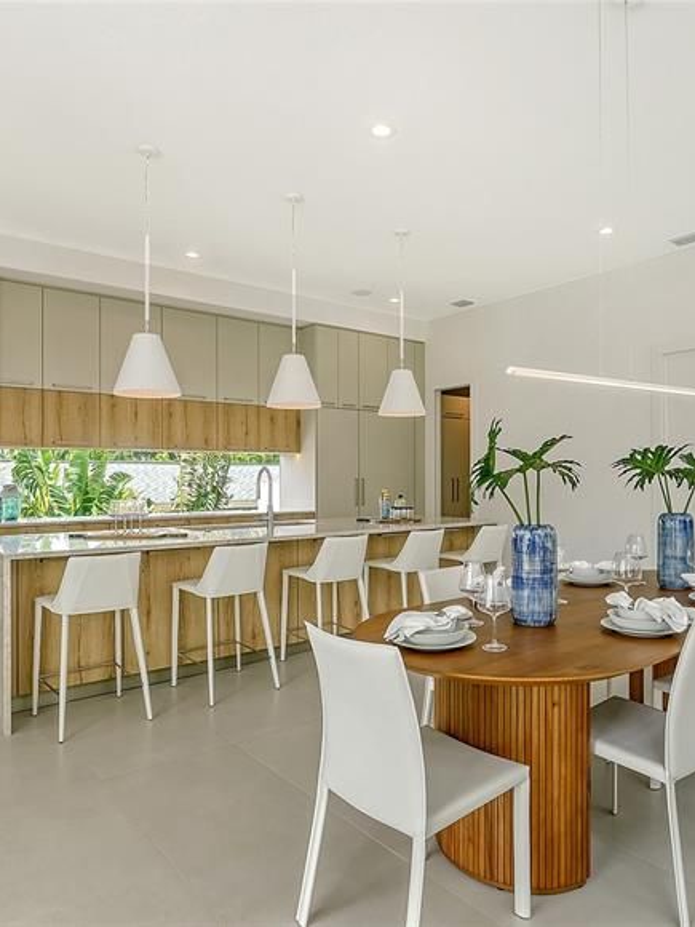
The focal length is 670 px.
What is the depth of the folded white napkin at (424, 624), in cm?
209.0
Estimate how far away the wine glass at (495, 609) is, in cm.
227.7
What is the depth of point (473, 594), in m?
2.48
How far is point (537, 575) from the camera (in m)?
2.30
